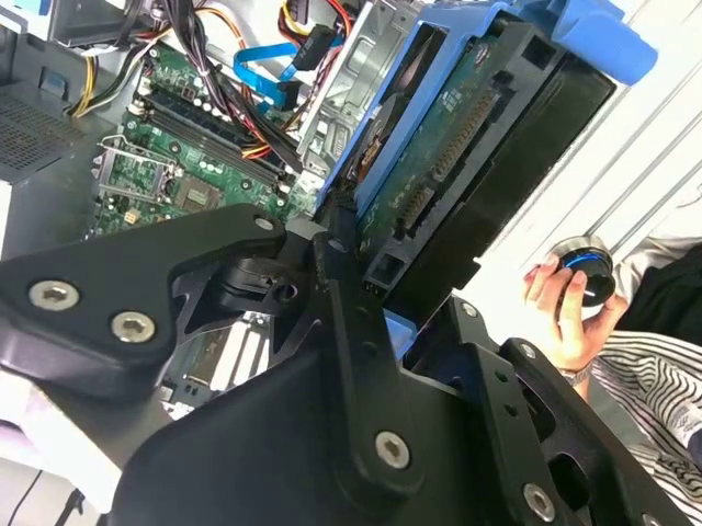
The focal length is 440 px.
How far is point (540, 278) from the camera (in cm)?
47.9
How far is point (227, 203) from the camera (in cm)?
45.3
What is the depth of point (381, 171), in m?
0.139
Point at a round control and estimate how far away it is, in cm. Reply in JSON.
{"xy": [584, 252], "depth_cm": 46.8}
